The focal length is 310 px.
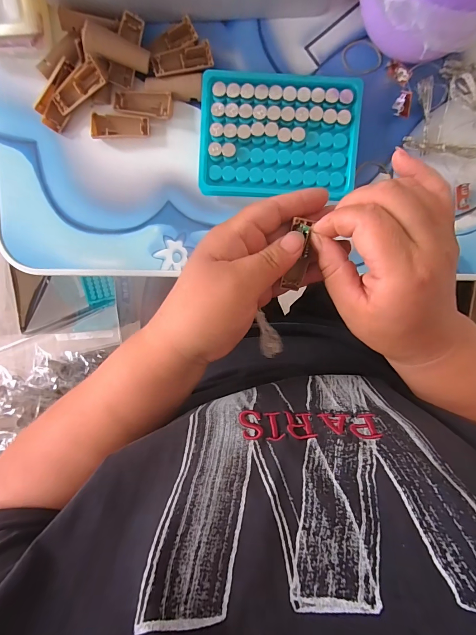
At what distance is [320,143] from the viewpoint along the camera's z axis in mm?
265

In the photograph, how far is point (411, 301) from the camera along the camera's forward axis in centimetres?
17.3

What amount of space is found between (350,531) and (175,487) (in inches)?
3.57

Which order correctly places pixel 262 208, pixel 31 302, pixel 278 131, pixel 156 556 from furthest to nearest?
pixel 31 302
pixel 278 131
pixel 262 208
pixel 156 556

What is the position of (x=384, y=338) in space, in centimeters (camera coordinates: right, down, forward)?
(9.3, 1.3, 19.9)

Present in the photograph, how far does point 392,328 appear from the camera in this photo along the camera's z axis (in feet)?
0.624

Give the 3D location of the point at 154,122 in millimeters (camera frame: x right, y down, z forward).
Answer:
(-74, -172, 276)

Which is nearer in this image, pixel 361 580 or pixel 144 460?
pixel 361 580

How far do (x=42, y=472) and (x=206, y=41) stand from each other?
0.360m

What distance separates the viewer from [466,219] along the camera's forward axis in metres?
0.284

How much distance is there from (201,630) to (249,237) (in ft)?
0.631

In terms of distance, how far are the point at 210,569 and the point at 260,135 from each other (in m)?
0.293

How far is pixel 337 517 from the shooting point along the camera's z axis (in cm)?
15.6

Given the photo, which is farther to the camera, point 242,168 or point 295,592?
point 242,168

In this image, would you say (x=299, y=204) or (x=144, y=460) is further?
(x=299, y=204)

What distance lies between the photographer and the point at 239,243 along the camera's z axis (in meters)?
0.192

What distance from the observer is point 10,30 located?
247mm

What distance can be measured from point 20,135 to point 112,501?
0.315 metres

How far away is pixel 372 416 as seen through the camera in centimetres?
20.2

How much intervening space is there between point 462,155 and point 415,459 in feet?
0.851

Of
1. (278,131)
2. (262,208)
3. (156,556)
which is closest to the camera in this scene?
(156,556)

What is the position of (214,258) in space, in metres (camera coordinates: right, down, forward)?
(-0.014, -0.035, 0.184)

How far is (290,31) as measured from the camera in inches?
10.64
